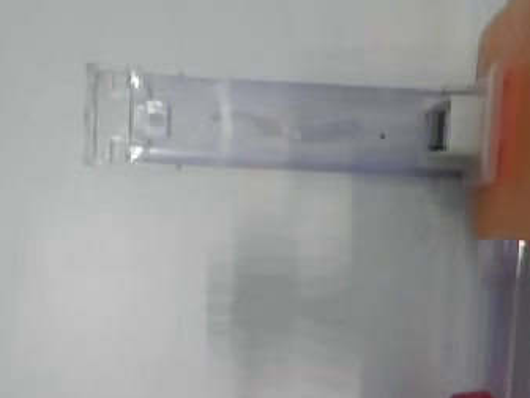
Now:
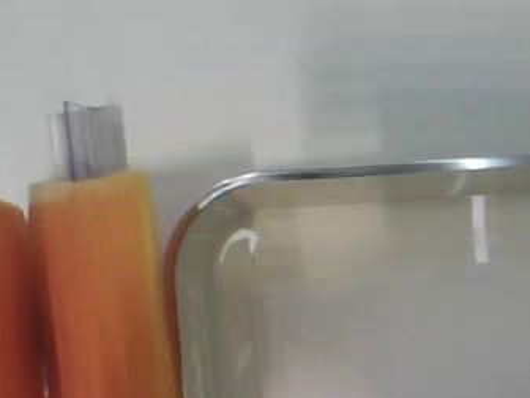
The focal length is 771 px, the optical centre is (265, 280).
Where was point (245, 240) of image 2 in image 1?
out of view
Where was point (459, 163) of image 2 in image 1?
out of view
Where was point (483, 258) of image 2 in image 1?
out of view
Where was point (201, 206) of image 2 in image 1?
out of view
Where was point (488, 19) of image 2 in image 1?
out of view
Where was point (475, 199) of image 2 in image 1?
out of view
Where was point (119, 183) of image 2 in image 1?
out of view
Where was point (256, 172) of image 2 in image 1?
out of view
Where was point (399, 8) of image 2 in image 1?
out of view
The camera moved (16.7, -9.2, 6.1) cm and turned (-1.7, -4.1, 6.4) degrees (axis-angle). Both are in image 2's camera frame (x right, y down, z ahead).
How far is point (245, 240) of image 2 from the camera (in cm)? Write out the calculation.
In image 1: out of view, so can't triangulate
Estimated depth: about 24.1 cm
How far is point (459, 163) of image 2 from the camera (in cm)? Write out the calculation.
In image 1: out of view, so can't triangulate
Estimated depth: about 23.1 cm
